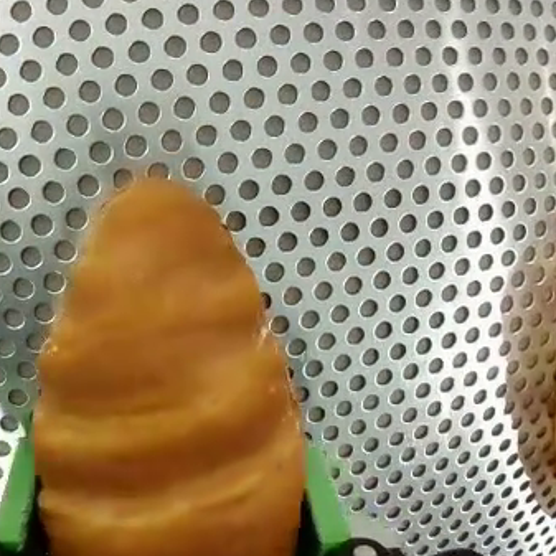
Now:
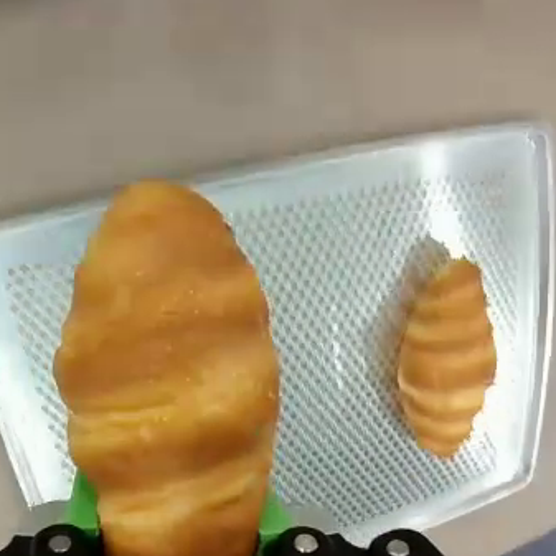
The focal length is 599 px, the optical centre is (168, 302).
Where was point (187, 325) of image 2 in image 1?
moved
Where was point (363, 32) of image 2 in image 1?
out of view
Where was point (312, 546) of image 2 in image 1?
on the gripper
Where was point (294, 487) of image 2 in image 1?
out of view
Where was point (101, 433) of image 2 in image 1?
moved
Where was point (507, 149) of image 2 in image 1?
out of view
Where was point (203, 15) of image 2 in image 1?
out of view
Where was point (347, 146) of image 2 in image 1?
out of view
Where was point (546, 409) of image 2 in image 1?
out of view
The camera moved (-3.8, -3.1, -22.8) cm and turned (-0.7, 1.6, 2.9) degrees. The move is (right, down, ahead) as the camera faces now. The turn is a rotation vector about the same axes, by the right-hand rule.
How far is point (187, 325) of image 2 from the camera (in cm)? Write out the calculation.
Same point in image 1: it moved, so can't triangulate
Estimated depth ≈ 10.5 cm
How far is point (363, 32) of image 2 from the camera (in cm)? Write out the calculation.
Same point in image 1: out of view, so can't triangulate
Estimated depth ≈ 32.4 cm
